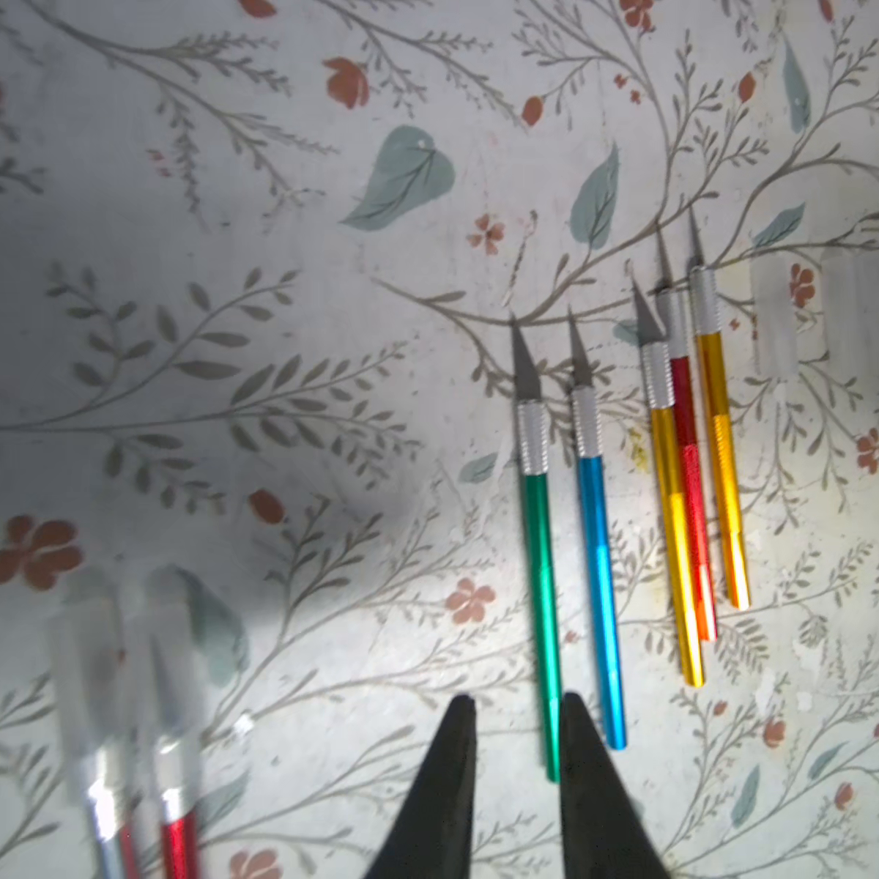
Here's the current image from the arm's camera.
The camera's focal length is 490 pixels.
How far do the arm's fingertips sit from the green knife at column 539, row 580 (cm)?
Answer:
5.3
